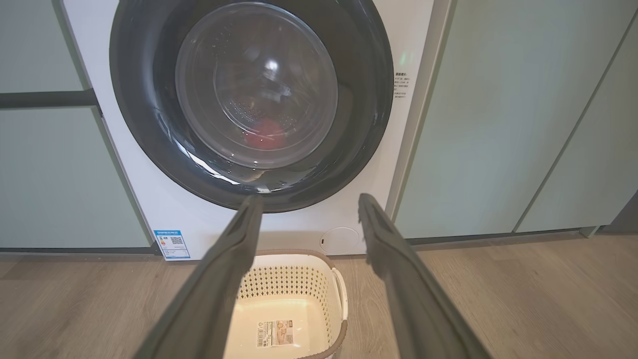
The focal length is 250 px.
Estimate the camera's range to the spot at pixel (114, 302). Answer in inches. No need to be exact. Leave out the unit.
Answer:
24
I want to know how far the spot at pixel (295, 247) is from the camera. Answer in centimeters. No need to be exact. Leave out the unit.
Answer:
68
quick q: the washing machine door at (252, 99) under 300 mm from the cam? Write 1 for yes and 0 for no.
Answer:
0
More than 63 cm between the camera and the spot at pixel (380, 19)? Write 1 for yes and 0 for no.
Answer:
0
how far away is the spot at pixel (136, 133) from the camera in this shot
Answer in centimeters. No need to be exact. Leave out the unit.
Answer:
44
